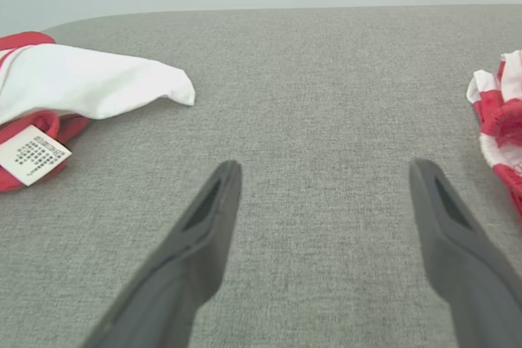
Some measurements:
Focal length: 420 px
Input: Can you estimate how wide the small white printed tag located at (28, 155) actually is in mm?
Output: 27 mm
